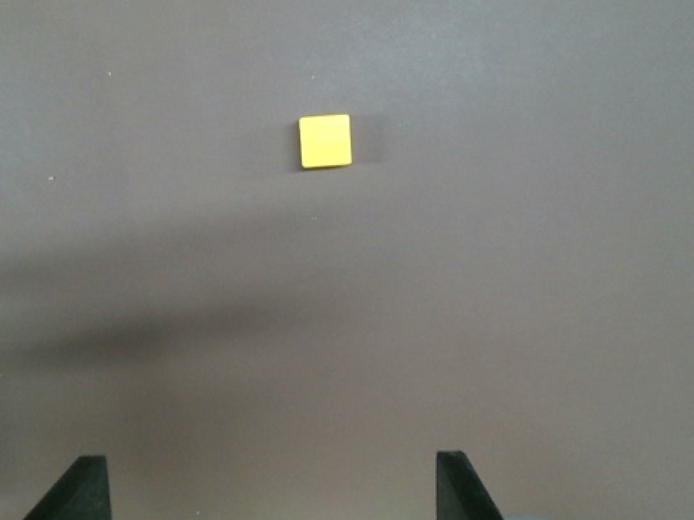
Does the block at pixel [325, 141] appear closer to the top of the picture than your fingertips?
Yes
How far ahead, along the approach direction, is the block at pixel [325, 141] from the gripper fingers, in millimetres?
About 422 mm
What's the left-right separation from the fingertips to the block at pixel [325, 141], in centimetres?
Right by 3.1 cm
